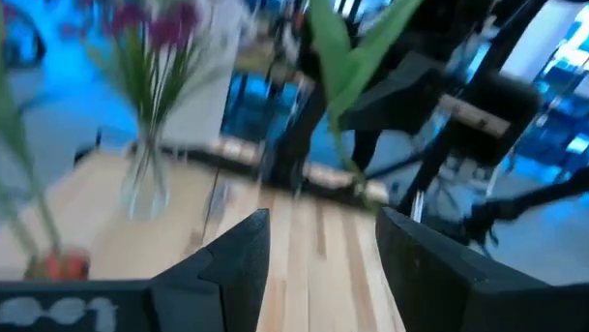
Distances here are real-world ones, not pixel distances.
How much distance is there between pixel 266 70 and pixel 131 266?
6.177ft

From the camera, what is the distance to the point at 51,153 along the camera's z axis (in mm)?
1950

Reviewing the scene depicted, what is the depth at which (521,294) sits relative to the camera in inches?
1.84

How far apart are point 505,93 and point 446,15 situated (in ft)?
0.225

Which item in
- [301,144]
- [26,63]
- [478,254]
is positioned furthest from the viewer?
[26,63]

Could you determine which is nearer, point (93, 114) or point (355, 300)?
point (355, 300)

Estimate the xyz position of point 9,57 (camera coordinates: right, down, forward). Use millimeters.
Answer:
(-2507, -952, 2761)

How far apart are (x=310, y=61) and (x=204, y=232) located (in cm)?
46.8

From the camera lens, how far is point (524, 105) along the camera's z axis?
0.200m

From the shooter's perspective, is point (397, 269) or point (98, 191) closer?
point (397, 269)

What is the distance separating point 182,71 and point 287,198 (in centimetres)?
53.1

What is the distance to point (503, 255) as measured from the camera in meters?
2.534

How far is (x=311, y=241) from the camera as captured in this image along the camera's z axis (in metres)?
0.721

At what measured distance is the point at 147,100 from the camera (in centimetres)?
36.1

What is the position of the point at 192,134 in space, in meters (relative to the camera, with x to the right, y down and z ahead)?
(-0.185, -0.058, 0.572)

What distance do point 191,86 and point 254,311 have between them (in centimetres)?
34.1

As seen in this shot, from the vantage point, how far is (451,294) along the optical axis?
6.3 centimetres

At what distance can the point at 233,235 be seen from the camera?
8.1 cm

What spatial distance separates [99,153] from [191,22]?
339 mm

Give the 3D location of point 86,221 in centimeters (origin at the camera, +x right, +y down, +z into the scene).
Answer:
(-26.2, 7.0, 39.4)

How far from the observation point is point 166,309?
0.037m

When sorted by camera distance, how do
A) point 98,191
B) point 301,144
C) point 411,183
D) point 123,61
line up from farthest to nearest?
1. point 411,183
2. point 301,144
3. point 98,191
4. point 123,61

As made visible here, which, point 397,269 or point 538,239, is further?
point 538,239
